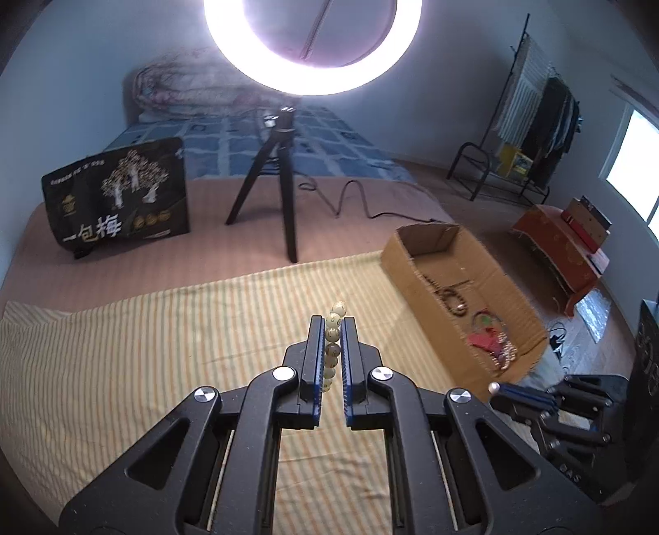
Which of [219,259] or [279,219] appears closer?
[219,259]

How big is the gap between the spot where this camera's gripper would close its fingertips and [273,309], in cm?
16.8

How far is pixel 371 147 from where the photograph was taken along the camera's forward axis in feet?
2.914

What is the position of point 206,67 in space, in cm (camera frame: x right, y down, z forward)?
(-47.0, -73.1, 67.2)

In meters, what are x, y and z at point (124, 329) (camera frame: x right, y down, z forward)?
(-0.229, 0.078, 0.207)

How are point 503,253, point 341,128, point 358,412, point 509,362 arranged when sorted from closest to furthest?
point 358,412 → point 509,362 → point 341,128 → point 503,253

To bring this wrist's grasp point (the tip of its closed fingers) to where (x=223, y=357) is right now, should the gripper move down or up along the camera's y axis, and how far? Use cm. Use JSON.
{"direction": "down", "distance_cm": 6.4}

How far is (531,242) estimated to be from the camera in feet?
4.269

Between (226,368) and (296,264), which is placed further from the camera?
(296,264)

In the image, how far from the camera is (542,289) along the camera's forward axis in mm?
1081

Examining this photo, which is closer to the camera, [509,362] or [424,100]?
[509,362]

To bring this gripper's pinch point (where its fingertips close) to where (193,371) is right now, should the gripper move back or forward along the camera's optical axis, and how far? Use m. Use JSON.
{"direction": "forward", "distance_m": 0.076}

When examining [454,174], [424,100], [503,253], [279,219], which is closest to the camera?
[279,219]

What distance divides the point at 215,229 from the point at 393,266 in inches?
10.70

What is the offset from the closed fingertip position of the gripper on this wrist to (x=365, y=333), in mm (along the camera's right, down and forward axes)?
(42, 51, 157)

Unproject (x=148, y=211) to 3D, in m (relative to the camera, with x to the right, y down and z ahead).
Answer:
(-0.246, -0.065, 0.277)

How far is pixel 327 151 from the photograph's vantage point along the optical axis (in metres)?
0.740

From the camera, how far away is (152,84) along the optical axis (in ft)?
1.990

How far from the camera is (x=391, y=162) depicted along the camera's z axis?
0.805 m

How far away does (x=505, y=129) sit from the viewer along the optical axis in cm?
140.8

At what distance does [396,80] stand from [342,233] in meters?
1.612

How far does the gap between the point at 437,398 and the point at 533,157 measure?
269.3cm

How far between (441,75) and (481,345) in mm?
2009

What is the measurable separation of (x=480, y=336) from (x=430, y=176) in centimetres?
180.7

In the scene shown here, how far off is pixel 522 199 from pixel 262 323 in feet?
10.893

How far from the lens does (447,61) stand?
4.303 feet

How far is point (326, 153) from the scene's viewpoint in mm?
725
